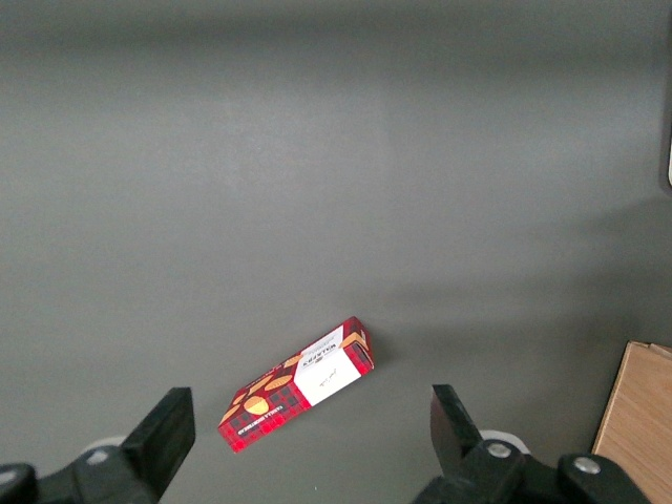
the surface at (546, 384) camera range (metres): 0.571
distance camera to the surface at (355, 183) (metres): 0.532
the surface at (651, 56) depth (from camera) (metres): 0.501
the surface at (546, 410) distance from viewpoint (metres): 0.579
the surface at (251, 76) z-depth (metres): 0.514
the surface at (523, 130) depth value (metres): 0.517
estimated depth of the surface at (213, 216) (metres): 0.544
